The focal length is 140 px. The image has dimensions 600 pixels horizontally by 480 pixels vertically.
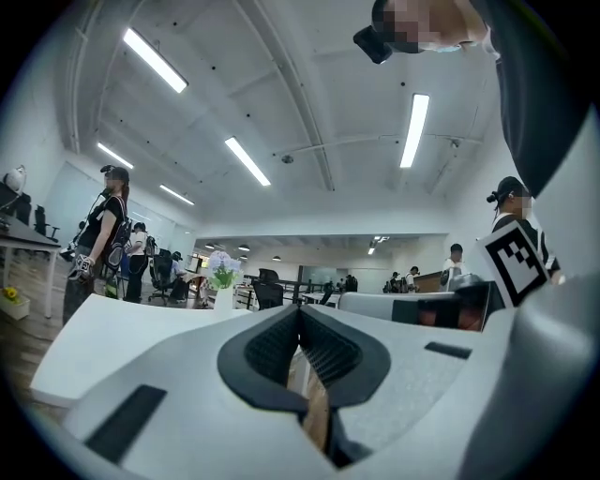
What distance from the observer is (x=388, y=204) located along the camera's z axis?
3.010 meters

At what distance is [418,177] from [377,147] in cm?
135.9

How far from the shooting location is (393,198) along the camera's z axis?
9.843 feet

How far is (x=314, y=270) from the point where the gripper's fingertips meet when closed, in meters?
5.310

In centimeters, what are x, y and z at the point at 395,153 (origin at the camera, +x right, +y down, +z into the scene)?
(192.4, -169.7, 225.5)

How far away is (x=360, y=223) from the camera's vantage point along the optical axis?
10.394 feet

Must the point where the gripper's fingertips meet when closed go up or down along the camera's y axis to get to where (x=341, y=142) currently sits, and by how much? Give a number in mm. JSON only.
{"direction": "up", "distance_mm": 1556}

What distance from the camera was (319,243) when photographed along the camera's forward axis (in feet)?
17.499

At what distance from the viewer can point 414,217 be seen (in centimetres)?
270.6

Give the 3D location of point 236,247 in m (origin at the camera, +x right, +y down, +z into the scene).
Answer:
(-2.642, 0.390, 5.713)

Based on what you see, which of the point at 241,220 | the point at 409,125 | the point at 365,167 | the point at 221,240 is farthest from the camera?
the point at 221,240

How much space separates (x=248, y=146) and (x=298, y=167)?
125.6cm

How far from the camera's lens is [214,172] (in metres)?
3.573

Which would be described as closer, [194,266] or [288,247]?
[194,266]

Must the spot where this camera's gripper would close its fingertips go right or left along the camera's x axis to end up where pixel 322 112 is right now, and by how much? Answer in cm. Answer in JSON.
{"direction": "right", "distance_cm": 37.0}

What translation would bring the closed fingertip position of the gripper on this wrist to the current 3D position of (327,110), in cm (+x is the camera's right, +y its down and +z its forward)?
(45.7, -212.4, 169.0)

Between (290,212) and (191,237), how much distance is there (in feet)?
13.675

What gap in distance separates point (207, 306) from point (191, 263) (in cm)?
198.7

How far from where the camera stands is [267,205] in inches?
169.44

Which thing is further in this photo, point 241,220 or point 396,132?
point 241,220

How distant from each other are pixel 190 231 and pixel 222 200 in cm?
179.4

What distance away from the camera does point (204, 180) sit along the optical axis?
3916 millimetres

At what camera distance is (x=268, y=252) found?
5.776m

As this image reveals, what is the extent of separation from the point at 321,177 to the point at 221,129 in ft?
8.163

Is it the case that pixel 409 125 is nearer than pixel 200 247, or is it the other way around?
pixel 409 125

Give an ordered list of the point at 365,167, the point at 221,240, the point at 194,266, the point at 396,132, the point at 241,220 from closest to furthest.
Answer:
the point at 396,132 < the point at 365,167 < the point at 194,266 < the point at 241,220 < the point at 221,240

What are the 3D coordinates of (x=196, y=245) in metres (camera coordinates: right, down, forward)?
(-4.461, 0.318, 5.370)
